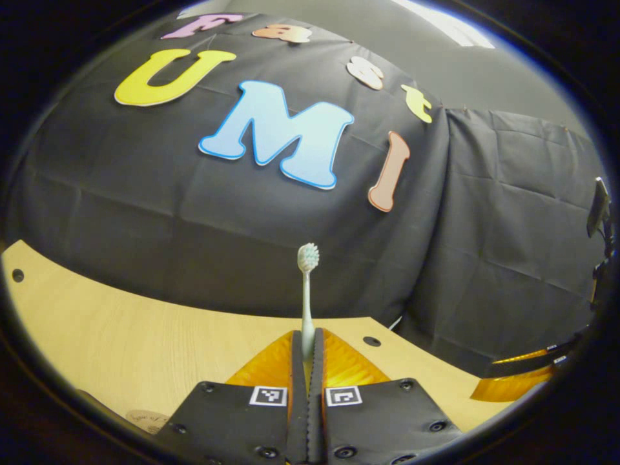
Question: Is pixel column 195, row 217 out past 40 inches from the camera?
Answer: No

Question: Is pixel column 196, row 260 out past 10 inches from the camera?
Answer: Yes

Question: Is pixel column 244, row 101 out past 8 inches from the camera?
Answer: Yes

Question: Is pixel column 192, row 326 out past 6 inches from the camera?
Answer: Yes

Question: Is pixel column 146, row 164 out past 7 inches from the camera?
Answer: Yes

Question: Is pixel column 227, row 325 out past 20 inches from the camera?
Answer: No

